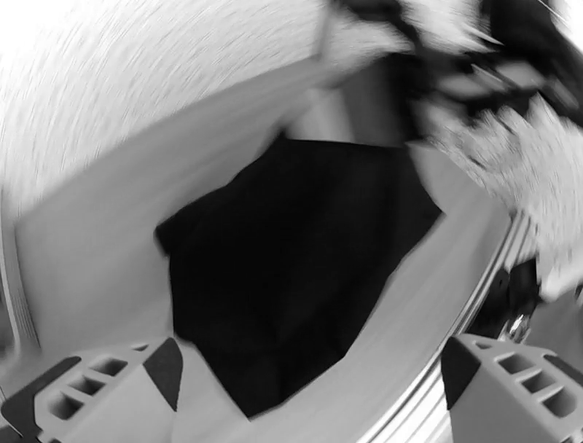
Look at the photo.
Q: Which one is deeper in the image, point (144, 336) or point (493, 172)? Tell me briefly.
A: That's point (493, 172).
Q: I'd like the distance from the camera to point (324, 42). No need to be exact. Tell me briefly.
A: It's roughly 80 cm from the lens.
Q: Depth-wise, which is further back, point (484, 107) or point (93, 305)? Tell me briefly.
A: It's point (93, 305).
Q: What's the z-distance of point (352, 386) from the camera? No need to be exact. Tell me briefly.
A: Somewhere near 38 cm.
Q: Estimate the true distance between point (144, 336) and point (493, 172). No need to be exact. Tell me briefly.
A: Best guess: 85 cm.
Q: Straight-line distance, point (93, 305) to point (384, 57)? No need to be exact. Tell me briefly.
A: Roughly 49 cm in a straight line.
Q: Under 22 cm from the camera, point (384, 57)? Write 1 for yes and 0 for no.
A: 1
